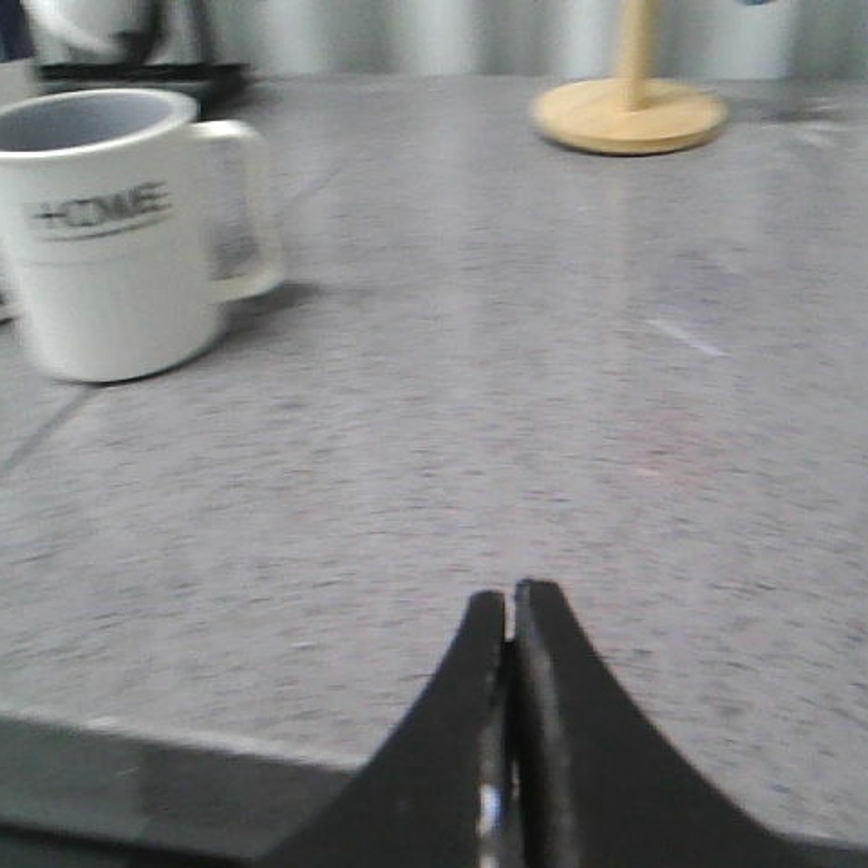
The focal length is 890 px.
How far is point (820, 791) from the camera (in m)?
0.207
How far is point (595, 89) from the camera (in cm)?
64.4
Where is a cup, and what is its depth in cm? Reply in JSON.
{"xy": [84, 179], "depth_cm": 31.6}
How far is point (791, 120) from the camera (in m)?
0.610
